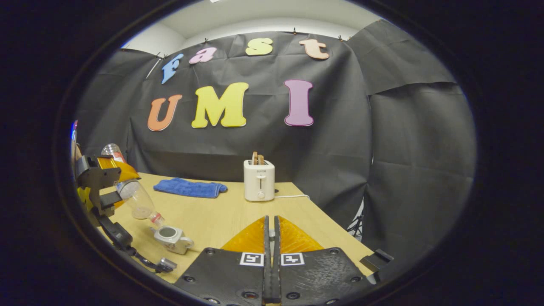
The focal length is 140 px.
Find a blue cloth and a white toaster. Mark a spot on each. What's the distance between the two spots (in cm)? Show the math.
Blue cloth: pixel (178, 186), depth ≈ 56.4 cm
White toaster: pixel (259, 173), depth ≈ 52.8 cm
Difference across the image ≈ 40.5 cm
Depth difference = 56.4 − 52.8 = 3.6 cm
Distance = √(difference across the image² + depth difference²) = √(40.5² + 3.6²) = 40.7 cm
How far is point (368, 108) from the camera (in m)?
0.54
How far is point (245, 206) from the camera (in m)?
0.50
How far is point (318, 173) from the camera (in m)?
0.75
